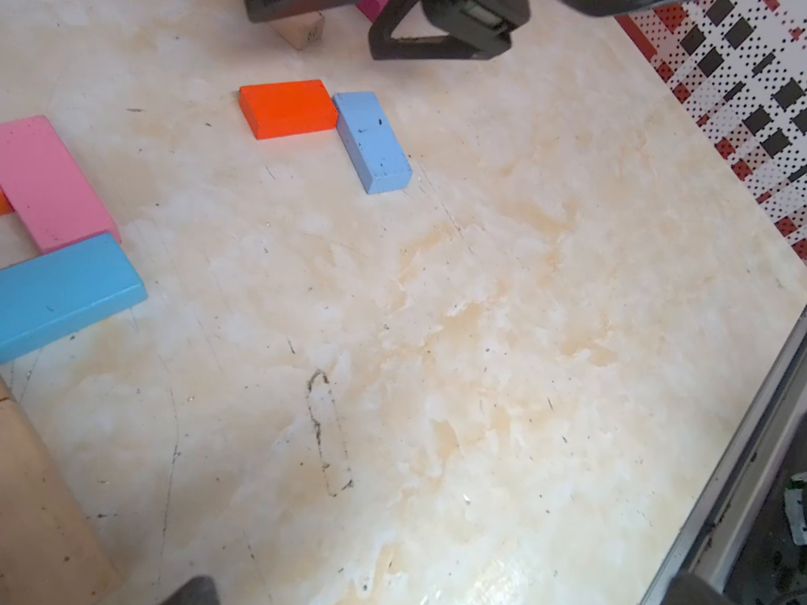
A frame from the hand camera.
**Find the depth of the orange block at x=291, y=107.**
0.265 m

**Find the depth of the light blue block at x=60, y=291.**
0.184 m

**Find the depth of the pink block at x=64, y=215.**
0.194 m

